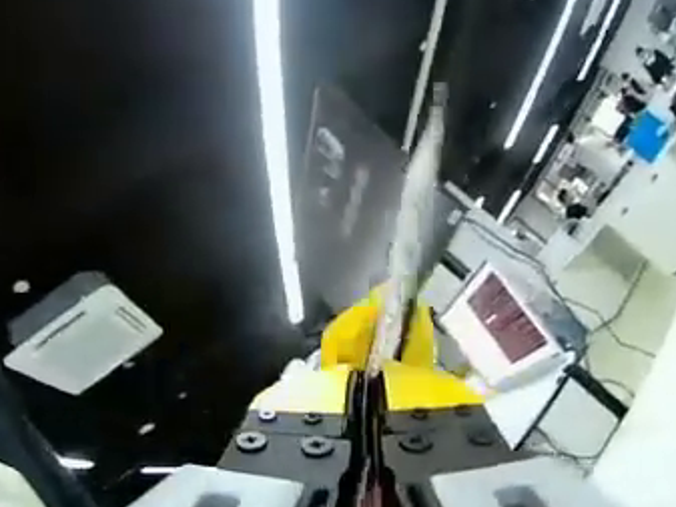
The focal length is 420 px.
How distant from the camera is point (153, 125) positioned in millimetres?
2014

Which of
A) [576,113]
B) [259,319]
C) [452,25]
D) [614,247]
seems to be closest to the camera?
[452,25]

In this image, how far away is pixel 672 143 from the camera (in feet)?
6.301

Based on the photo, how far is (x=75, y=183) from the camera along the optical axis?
189.7cm

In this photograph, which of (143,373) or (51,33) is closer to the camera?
(51,33)

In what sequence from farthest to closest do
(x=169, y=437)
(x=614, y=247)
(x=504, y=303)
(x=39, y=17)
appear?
(x=169, y=437) > (x=614, y=247) > (x=39, y=17) > (x=504, y=303)

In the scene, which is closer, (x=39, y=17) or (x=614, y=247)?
(x=39, y=17)

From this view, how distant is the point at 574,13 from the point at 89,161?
5251 millimetres

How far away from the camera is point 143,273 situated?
8.868 feet

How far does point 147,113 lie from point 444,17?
7.519ft

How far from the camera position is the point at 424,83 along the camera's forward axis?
3.208 metres

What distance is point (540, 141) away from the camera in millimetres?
5490

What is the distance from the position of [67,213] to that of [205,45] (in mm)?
1181

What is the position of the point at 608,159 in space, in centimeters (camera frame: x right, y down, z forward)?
(272.3, -85.1, 356.4)

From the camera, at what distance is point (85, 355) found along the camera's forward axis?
248.7 cm

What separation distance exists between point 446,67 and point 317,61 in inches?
57.23

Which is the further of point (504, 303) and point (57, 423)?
point (57, 423)

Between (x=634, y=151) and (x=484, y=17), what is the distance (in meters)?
1.785

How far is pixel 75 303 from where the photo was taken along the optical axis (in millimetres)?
2168

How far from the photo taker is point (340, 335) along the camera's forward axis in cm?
16.3

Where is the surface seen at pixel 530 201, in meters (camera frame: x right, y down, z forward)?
(2.738, -0.676, 5.576)

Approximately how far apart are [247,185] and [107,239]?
1013mm

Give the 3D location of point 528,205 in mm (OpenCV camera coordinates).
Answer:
(2723, -624, 5621)
